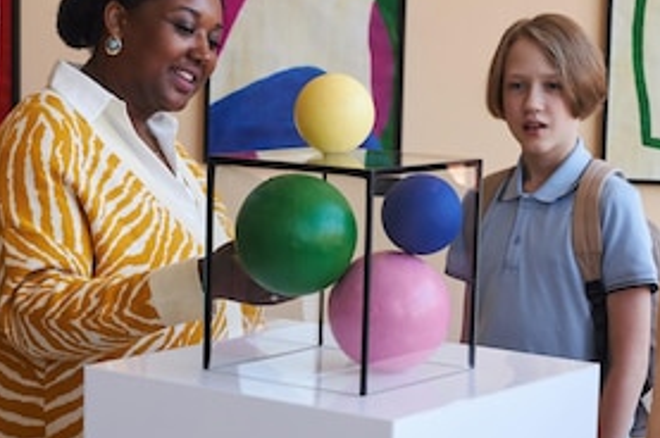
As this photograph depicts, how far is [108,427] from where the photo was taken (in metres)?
1.65

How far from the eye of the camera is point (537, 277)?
2.55 metres

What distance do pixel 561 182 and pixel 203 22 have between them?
0.66m

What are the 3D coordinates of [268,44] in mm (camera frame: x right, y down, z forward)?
(-166, -473, 4357)

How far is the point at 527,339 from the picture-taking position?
256 cm

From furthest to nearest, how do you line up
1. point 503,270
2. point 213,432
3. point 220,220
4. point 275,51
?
point 275,51 > point 503,270 > point 220,220 > point 213,432

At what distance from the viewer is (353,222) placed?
1.57 m

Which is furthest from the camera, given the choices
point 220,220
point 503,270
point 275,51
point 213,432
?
point 275,51

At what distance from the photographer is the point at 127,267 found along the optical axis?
211 centimetres

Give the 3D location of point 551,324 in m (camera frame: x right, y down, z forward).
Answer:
(0.35, 0.17, 2.54)

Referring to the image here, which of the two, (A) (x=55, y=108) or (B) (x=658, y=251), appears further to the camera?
(B) (x=658, y=251)

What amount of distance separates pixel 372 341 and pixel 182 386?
0.64 feet

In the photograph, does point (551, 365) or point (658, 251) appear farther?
point (658, 251)

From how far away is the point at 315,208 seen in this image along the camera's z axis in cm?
155

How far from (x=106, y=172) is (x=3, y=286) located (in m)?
0.21

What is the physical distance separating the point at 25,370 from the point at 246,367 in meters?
0.55

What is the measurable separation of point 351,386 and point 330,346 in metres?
0.14

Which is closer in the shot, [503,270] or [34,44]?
[503,270]

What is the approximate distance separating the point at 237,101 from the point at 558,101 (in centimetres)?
187

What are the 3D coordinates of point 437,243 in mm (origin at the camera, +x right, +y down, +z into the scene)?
(112, 26, 1673)

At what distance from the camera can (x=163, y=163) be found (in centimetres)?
226

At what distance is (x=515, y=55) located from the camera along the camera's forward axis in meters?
2.66

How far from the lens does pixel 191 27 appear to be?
2280mm
